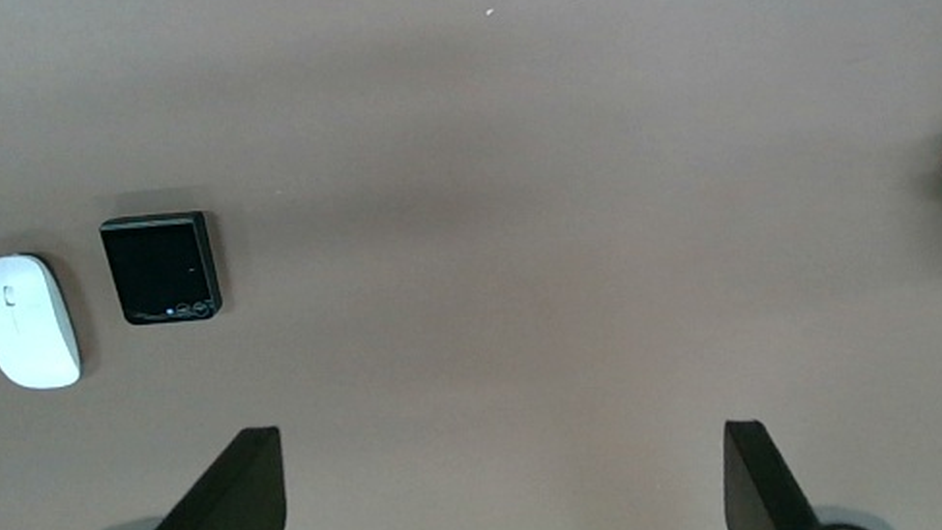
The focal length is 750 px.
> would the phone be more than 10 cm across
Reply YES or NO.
NO
